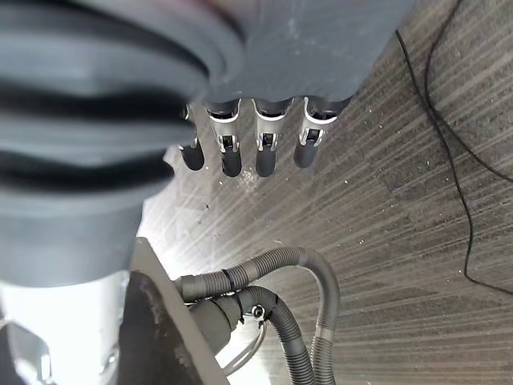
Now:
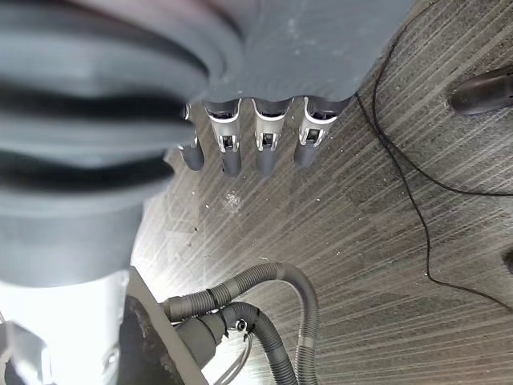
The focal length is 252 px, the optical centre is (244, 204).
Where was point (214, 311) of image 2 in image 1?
[229, 294]
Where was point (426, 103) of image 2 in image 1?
[491, 74]
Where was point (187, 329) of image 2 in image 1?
[201, 311]
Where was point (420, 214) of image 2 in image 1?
[465, 204]
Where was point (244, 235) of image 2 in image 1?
[258, 216]
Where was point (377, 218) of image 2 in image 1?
[412, 206]
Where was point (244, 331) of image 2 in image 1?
[261, 318]
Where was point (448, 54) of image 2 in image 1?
out of view
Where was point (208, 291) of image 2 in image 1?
[224, 272]
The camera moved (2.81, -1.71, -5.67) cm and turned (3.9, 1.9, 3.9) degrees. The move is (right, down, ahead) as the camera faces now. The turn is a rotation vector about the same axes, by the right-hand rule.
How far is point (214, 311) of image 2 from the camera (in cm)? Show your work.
Match in image 1: (229, 294)
Lens distortion: small
Corrected for the turn = (229, 294) rotated by (-3.9, -1.9, -3.9) degrees = (227, 315)
Disparity in x = 227 − 214 = 13 px
Pixels from centre = 227 − 244 = -17 px
Depth = (focal length × move right − pixels from centre × move ahead) / disparity = (252 × 2.81 − (-17) × (-5.67)) / 13 = (708.12 − 96.39) / 13 = 611.73 / 13 = 47.1 cm
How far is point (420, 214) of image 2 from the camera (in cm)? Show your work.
Match in image 1: (465, 204)
Lens distortion: small
Corrected for the turn = (465, 204) rotated by (-3.9, -1.9, -3.9) degrees = (451, 207)
Disparity in x = 451 − 420 = 31 px
Pixels from centre = 451 − 244 = 207 px
Depth = (focal length × move right − pixels from centre × move ahead) / disparity = (252 × 2.81 − 207 × (-5.67)) / 31 = (708.12 − (-1173.69)) / 31 = 1881.81 / 31 = 60.7 cm
